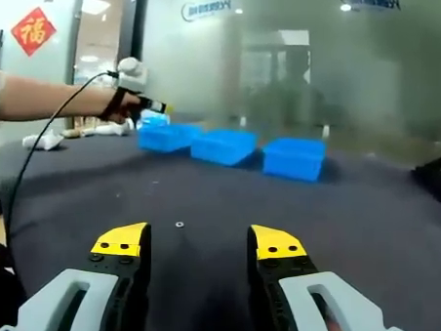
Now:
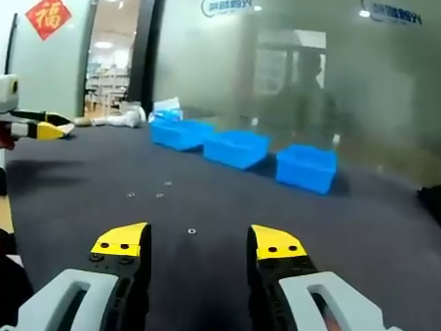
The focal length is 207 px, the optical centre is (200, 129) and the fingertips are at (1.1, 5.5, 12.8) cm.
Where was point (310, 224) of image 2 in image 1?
[302, 215]
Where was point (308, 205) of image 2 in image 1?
[299, 196]
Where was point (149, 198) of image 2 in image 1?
[140, 199]
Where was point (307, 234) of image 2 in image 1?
[300, 226]
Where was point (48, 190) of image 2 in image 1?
[40, 200]
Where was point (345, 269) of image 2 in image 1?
[342, 256]
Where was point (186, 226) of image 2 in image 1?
[175, 221]
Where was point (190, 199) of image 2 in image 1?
[179, 197]
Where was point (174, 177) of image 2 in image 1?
[162, 178]
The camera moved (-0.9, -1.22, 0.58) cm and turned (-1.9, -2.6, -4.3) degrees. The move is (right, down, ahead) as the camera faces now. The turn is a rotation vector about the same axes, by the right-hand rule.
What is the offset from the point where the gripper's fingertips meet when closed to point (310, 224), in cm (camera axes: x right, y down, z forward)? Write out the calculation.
Same point in image 1: (302, 215)
Lens distortion: too large to triangulate
Estimated depth ≈ 23.3 cm
Right of the camera ≈ 15.2 cm
Down from the camera ≈ 13.0 cm
Offset = (right, down, depth) - fingertips = (15.2, 13.0, 23.3) - (1.1, 5.5, 12.8) = (14.1, 7.5, 10.5) cm
Between the fingers? no
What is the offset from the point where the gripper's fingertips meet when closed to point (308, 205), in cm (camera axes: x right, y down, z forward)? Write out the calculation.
Same point in image 1: (299, 196)
Lens distortion: too large to triangulate
Estimated depth ≈ 28.5 cm
Right of the camera ≈ 17.5 cm
Down from the camera ≈ 12.3 cm
Offset = (right, down, depth) - fingertips = (17.5, 12.3, 28.5) - (1.1, 5.5, 12.8) = (16.4, 6.8, 15.7) cm
Between the fingers? no
